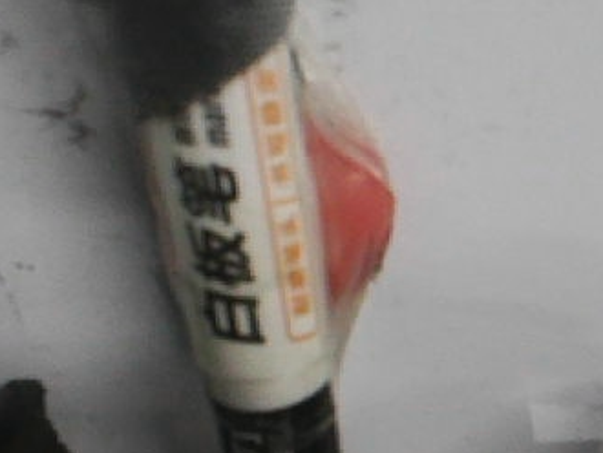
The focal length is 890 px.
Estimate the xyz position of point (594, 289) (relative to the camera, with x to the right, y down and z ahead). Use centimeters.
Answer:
(4.2, 0.9, 12.6)

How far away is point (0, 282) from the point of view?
0.119m

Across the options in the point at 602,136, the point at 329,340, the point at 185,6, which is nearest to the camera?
the point at 185,6

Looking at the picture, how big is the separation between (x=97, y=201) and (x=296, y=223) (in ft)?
0.125

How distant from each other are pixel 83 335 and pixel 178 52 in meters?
0.055

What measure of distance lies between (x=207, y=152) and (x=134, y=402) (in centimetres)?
5.5

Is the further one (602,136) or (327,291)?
(602,136)

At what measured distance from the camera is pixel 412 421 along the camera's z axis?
0.129m

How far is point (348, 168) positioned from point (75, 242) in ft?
0.133

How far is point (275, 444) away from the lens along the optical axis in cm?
9.7

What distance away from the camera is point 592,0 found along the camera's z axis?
0.114m

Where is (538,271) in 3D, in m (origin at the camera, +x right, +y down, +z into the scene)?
(0.033, 0.006, 0.124)

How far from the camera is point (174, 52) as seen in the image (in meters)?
0.080

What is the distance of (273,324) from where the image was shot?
0.091 m

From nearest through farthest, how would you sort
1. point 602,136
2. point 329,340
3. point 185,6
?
point 185,6
point 329,340
point 602,136

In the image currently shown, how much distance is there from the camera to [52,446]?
105mm

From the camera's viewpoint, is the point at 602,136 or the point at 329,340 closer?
the point at 329,340

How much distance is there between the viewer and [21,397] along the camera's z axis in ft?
0.339

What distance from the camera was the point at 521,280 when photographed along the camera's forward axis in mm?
124

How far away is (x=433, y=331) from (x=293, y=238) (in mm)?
44

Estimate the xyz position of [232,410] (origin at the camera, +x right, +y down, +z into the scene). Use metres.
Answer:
(-0.007, 0.020, 0.096)

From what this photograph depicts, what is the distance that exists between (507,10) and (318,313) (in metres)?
0.048
